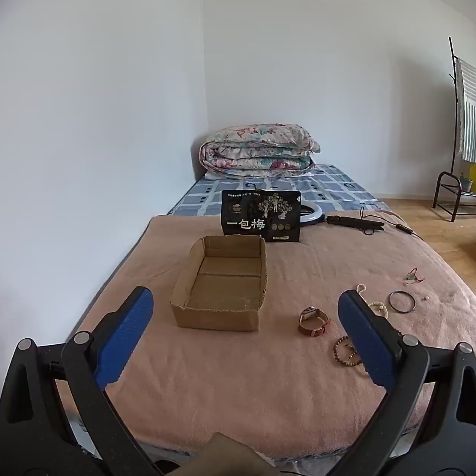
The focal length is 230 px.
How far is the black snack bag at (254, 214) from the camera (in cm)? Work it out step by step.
True size: about 23.5 cm
Endpoints: (221, 213), (300, 216)
Size in pixels = sqrt((300 - 221)^2 + (216 - 213)^2) = 79 px
Depth = focal length * true size / size in pixels = 230 * 23.5 / 79 = 68.4 cm
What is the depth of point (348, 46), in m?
1.363
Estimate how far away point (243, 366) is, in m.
0.330
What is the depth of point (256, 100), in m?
1.657
